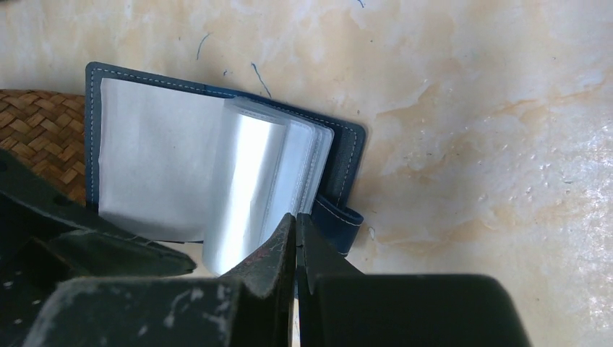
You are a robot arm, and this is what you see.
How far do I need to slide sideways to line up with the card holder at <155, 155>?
Left 8.1 cm
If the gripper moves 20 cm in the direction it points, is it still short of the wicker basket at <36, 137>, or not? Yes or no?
No
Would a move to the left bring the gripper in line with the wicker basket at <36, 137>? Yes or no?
Yes
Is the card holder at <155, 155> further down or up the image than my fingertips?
Up
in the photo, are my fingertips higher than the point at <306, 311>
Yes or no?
Yes
